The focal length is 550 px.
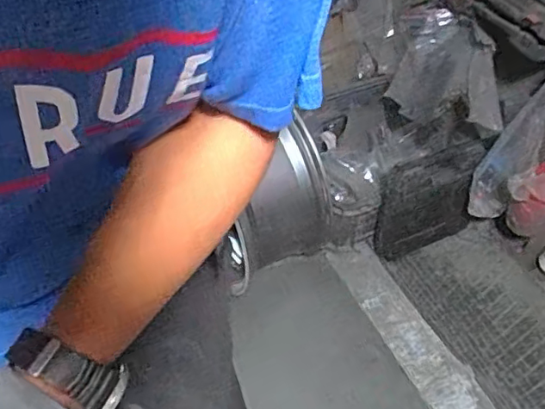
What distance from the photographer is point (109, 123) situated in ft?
0.926

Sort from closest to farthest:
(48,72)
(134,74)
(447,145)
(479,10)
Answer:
(48,72)
(134,74)
(479,10)
(447,145)

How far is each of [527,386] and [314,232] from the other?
2.045ft

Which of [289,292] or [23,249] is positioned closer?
[23,249]

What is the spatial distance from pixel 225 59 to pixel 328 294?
45.36 inches

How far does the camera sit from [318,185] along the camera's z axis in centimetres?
117.8

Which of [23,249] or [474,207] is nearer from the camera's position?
[23,249]

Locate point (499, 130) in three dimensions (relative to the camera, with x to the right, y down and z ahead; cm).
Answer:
(54.6, -17.7, 129.6)

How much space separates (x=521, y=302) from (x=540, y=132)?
0.454 meters

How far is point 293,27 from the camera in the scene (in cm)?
26.1

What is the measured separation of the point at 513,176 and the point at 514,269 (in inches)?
13.90

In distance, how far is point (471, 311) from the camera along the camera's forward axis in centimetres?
137.8

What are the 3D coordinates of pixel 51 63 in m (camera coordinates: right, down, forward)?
(-0.088, -0.056, 0.222)

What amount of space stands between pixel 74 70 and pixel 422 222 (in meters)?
1.336

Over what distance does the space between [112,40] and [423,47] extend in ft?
3.959

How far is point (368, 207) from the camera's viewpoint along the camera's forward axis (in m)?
1.391

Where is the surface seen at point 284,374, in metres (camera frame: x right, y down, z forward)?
(0.029, 0.375, 1.218)

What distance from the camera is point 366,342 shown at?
1308mm

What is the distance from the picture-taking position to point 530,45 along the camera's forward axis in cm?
109.4

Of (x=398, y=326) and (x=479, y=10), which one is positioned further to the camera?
(x=398, y=326)

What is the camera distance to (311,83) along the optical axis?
0.293 metres

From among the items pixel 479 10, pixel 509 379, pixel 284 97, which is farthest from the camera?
pixel 509 379

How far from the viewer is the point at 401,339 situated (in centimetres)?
133.1
